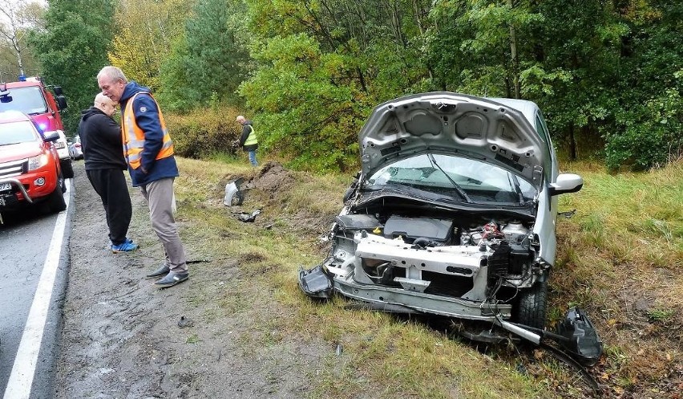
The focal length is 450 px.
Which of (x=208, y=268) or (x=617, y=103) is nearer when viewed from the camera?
(x=208, y=268)

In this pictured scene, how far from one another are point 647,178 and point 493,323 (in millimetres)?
5945

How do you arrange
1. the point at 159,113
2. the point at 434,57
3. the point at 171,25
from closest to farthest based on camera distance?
the point at 159,113 < the point at 434,57 < the point at 171,25

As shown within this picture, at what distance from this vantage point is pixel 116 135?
5137 millimetres

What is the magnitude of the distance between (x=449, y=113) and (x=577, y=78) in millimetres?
8420

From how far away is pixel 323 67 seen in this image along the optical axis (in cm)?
1320

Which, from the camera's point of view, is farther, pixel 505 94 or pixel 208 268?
pixel 505 94

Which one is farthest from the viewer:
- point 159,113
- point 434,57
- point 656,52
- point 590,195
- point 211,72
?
point 211,72

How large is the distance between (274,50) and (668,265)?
34.5 ft

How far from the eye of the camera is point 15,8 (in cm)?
3688

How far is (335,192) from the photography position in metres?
8.66

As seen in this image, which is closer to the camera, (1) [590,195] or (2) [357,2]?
(1) [590,195]

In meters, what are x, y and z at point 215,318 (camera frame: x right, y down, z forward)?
(-1.08, 1.02, 3.87)

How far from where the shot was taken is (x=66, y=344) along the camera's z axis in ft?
12.0

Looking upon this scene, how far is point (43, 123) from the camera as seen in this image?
37.9ft

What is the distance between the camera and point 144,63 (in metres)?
30.4

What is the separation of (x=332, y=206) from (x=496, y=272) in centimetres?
452

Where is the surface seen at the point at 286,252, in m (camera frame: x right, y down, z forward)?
(-0.74, 0.72, 6.11)

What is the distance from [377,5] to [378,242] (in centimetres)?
1267

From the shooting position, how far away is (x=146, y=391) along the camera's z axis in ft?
9.93

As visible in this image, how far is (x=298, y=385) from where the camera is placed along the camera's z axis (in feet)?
9.78

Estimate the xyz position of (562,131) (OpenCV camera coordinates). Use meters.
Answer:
(5.61, -1.73, 11.46)

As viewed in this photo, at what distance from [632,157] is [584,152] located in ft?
6.75
